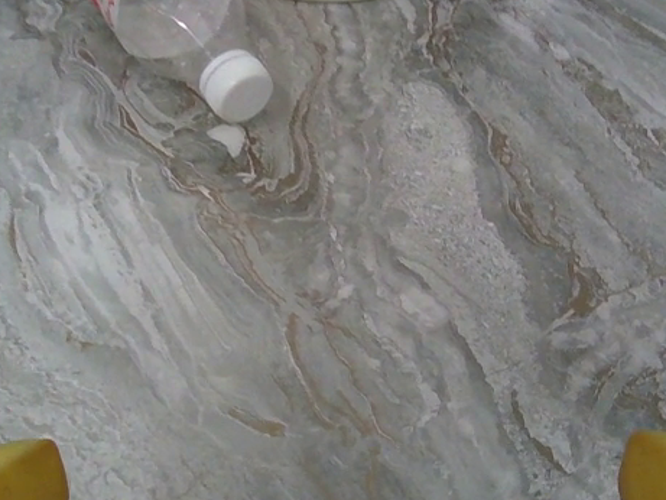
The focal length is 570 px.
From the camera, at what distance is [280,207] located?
280mm

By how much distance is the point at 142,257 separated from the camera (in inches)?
10.04

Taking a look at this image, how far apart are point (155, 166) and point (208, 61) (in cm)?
5.9

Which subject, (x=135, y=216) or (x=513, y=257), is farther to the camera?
(x=513, y=257)

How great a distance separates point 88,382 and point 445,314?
0.515 feet

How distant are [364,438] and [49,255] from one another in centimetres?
15.8

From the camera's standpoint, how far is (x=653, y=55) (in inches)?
15.44

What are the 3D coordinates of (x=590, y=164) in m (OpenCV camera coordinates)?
(0.151, -0.051, 0.329)

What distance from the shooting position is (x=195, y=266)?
0.257 m

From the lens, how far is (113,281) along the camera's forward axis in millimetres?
247

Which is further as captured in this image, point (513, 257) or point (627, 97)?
point (627, 97)

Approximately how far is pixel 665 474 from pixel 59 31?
0.347m

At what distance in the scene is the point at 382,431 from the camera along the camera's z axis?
9.16 inches

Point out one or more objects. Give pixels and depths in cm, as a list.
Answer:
- small white scrap (226, 139): 29.6 cm

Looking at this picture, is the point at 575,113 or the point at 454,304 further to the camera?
the point at 575,113

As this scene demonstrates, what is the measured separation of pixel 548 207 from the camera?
1.007ft

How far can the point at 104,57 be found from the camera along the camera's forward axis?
31.2 centimetres

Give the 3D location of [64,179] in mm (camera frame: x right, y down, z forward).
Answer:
(-128, -33, 269)
